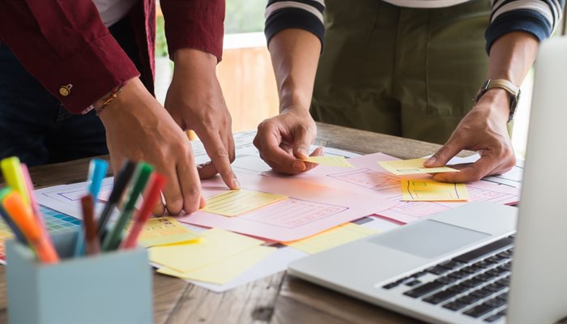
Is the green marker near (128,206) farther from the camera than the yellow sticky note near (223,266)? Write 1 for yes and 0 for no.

0

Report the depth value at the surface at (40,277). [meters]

Looks like 0.659 m.

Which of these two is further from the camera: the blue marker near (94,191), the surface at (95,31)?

Probably the surface at (95,31).

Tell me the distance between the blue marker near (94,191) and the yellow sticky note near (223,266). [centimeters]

20.0 cm or so.

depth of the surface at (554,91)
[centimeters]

I'd estimate 69.9 cm.

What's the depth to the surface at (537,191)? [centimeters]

Roughly 71.5 cm from the viewpoint.

